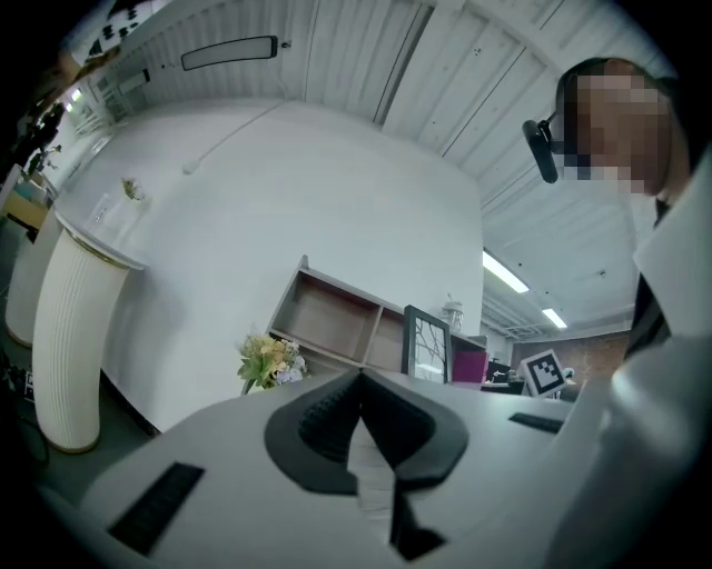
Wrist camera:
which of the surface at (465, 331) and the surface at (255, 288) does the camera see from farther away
The surface at (465, 331).
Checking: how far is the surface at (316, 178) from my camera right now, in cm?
83.3 cm.
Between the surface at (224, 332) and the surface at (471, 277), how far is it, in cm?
129.4 cm.
